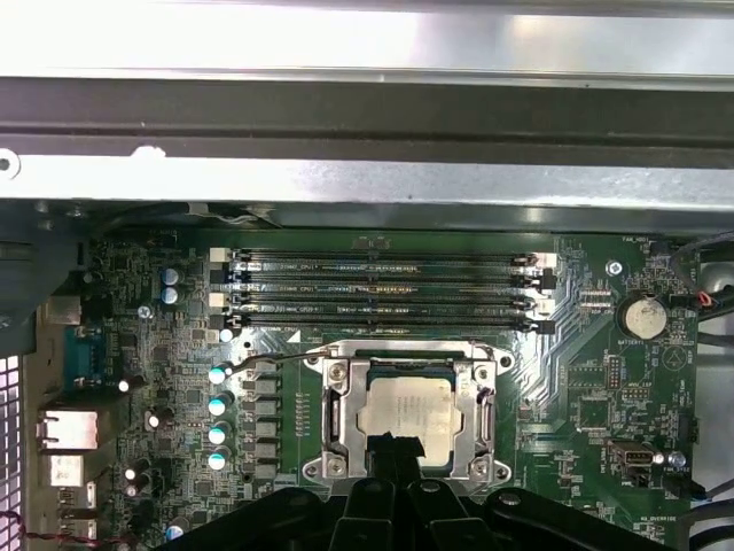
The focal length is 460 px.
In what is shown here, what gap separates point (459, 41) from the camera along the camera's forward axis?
0.070 metres

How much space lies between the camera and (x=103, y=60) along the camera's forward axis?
0.231 feet

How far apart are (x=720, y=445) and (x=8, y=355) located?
348 millimetres

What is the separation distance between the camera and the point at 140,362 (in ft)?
0.741

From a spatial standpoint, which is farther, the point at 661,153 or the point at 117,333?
the point at 117,333

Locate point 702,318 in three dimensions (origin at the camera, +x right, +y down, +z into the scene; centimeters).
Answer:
(17.9, 2.0, 23.9)

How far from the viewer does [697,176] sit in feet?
0.243

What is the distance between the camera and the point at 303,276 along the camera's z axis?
224 millimetres

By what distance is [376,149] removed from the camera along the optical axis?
0.236ft

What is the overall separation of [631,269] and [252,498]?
22.3cm

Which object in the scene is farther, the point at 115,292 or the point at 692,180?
the point at 115,292

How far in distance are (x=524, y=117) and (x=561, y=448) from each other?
0.674ft

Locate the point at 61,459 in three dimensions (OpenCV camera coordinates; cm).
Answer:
(-13.5, 7.9, 19.8)

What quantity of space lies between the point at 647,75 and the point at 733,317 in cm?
23.9

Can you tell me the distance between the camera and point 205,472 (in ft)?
0.747

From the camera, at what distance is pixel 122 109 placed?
2.80 inches

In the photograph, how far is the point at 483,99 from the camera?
0.235ft

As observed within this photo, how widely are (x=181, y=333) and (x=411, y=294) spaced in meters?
0.116

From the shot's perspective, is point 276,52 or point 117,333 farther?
point 117,333

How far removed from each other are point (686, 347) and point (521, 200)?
0.212 metres

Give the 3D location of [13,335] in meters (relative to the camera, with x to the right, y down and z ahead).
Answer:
(-0.145, 0.022, 0.183)
